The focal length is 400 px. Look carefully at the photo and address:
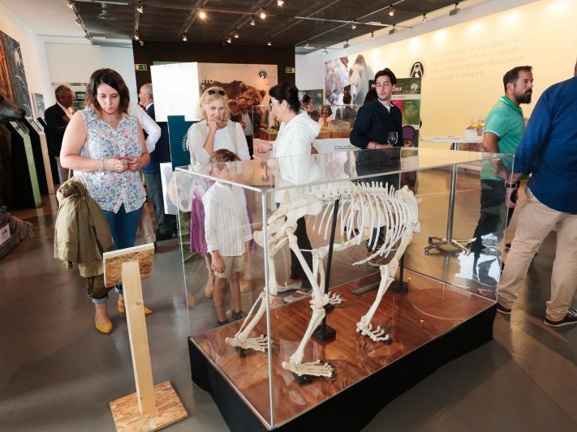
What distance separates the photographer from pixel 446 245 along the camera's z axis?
14.6 feet

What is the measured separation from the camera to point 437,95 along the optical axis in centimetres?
950

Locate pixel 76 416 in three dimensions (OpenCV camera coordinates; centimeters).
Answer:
(-112, 106, 216)

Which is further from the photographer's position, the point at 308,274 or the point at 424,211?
the point at 424,211

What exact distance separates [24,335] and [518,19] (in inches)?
348

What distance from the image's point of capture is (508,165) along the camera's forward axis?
2.67 meters

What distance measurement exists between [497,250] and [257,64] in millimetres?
11353

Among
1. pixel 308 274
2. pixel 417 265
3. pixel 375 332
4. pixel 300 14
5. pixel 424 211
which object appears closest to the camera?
pixel 308 274

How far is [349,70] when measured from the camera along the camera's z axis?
12606 millimetres

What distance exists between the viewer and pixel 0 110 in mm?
4682

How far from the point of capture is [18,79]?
7733 mm

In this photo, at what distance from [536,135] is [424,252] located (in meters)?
1.95

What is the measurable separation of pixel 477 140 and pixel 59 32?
35.8 feet

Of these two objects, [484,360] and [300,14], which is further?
[300,14]

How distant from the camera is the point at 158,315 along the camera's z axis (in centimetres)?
324

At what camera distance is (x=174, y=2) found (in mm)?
7747

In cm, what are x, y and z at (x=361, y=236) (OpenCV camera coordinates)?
(40, 11, 219)

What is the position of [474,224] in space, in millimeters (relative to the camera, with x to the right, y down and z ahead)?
(1460, 70, 3142)

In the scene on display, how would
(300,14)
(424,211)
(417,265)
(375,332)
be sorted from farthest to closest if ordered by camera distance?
(300,14), (417,265), (424,211), (375,332)

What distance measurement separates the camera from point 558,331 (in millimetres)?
2863

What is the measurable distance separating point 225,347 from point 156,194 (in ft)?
11.1

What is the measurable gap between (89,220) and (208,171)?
3.89 feet

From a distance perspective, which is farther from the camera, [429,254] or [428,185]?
[429,254]
